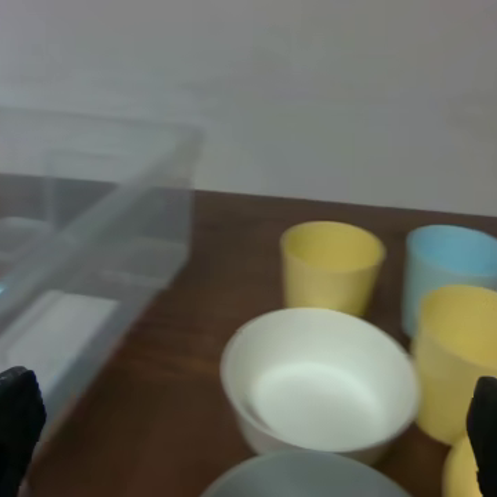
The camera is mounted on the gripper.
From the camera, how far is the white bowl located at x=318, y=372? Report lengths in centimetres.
33 centimetres
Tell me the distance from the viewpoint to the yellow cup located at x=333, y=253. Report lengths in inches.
15 inches
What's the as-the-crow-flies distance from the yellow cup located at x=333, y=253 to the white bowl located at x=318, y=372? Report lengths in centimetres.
10 centimetres
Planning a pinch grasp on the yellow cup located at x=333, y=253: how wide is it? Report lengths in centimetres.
7 centimetres
